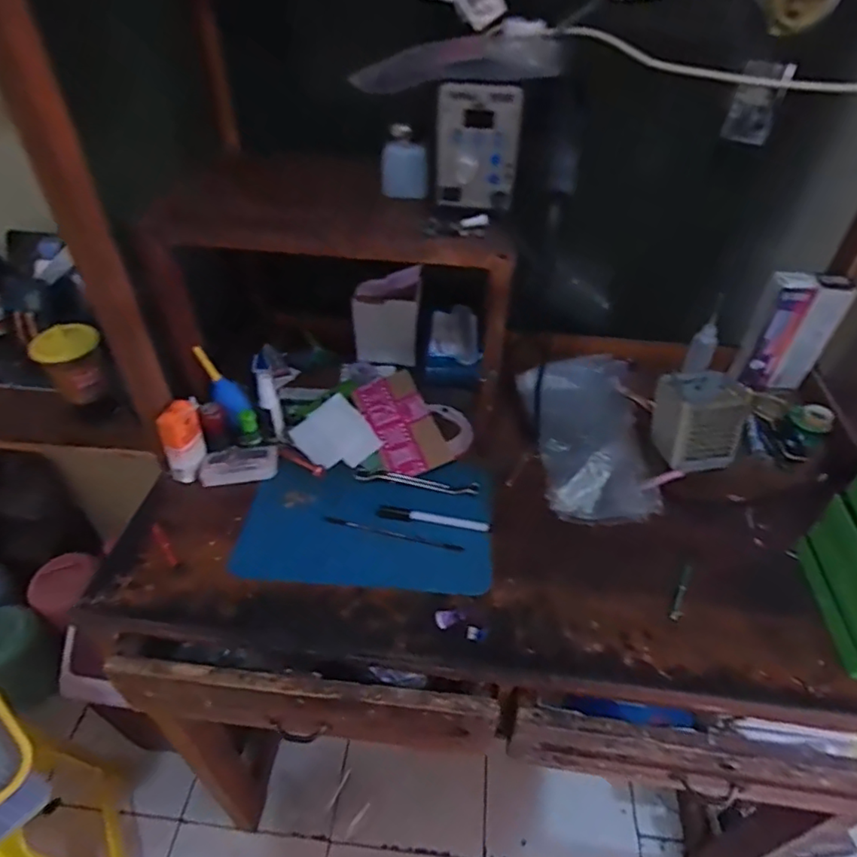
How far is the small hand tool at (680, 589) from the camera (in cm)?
63.3
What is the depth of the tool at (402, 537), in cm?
68.2
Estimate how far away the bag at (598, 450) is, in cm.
79.1
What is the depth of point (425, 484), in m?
0.737
